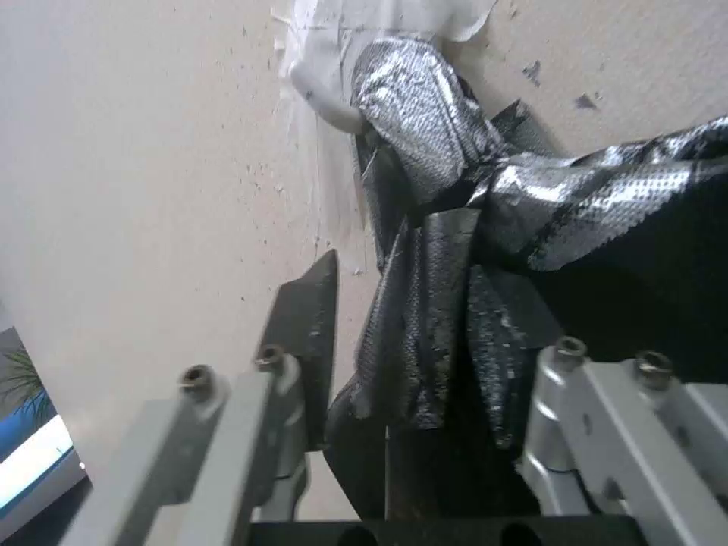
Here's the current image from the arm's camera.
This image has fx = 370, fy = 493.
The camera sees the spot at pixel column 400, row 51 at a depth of 13 cm.
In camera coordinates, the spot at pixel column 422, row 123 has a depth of 12 cm.
